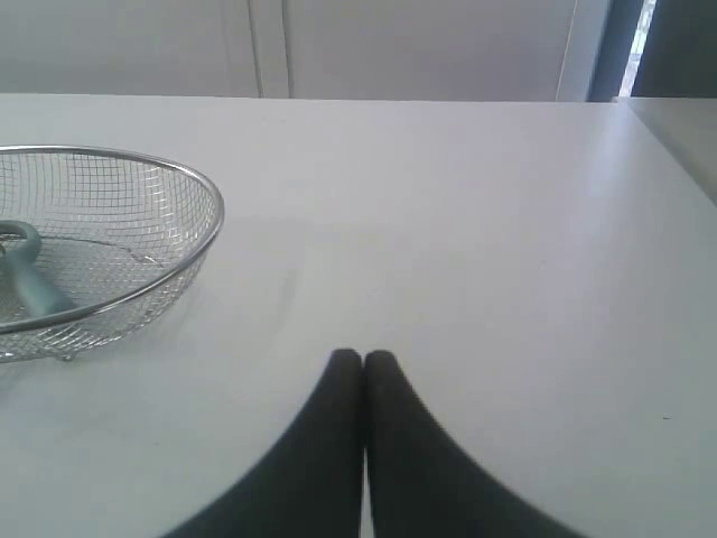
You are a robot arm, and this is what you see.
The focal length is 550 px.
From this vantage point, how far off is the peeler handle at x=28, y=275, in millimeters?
Approx. 378 millimeters.
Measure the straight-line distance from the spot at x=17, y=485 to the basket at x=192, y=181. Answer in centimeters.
Approx. 22.2 centimeters.
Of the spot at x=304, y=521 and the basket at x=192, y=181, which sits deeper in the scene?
The basket at x=192, y=181.
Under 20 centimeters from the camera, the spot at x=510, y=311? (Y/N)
N.
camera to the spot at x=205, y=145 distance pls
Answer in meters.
Approx. 0.614 meters.
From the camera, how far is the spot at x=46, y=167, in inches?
Approx. 17.9 inches.
